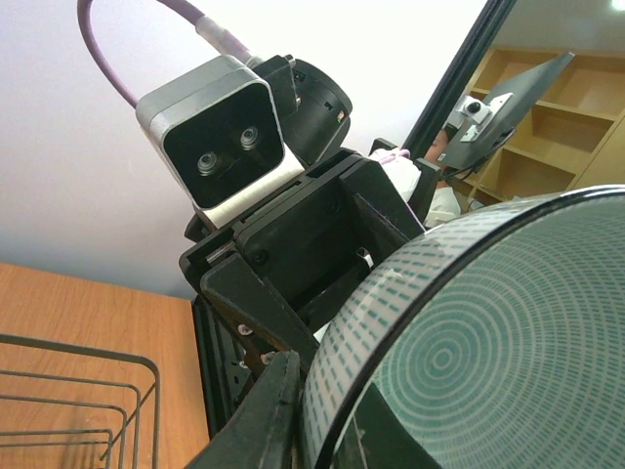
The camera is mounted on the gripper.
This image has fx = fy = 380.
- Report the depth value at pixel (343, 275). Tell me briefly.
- The camera is separated from pixel (343, 275) by 19.3 cm.
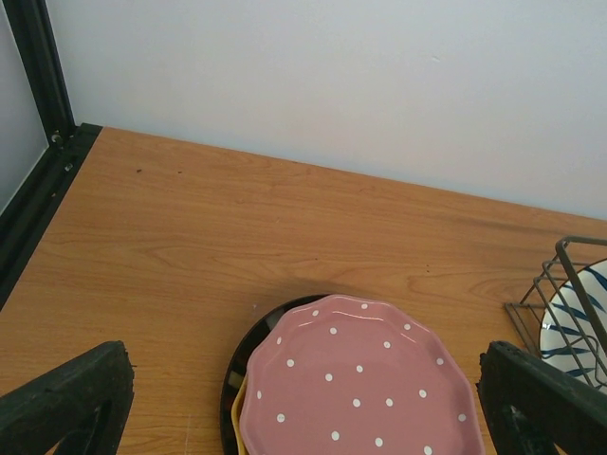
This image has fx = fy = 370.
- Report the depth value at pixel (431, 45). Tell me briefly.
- The camera is separated from pixel (431, 45) by 45.2 cm.
